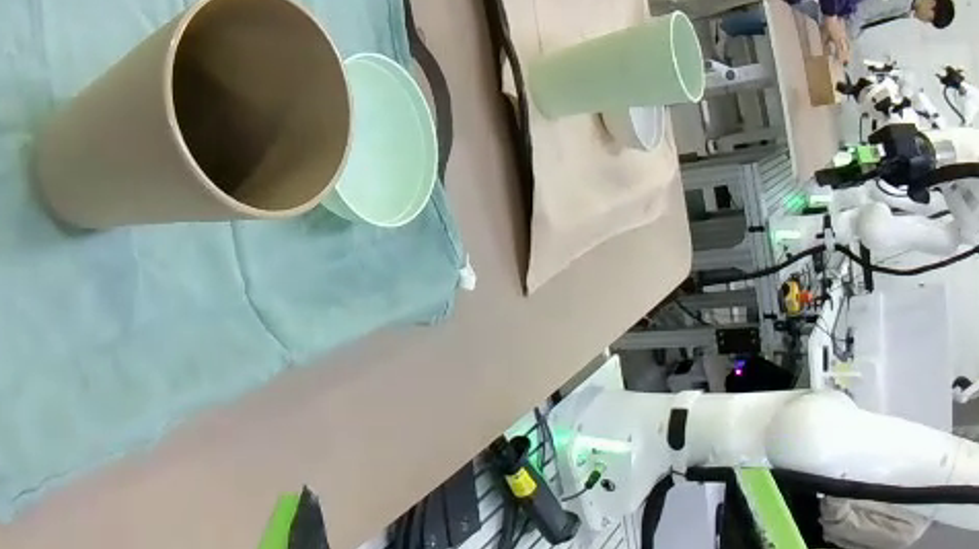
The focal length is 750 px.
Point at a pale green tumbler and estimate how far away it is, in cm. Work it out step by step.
Position in the image: (648, 62)
Edge pixels: (611, 34), (619, 108)
Size in the image = sqrt((619 - 611)^2 + (108 - 34)^2) = 74 px
Physical size ≈ 7.1 cm
Depth = focal length * physical size / size in the image = 750 * 7.1 / 74 = 72.0 cm
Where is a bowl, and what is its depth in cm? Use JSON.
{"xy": [387, 177], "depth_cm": 48.7}
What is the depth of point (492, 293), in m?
0.661
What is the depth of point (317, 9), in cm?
49.4
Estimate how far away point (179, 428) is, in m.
0.390
